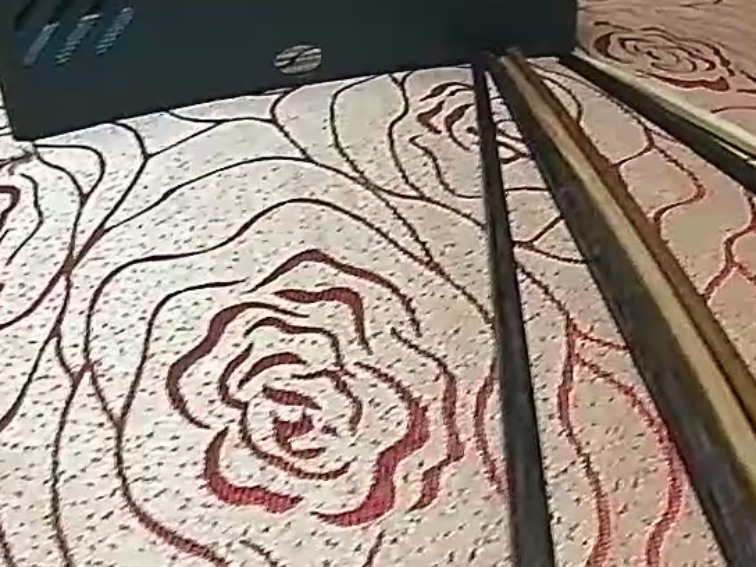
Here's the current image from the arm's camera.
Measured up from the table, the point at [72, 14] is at 41 millimetres.
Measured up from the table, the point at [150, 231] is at 0 millimetres.
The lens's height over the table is 120 millimetres.
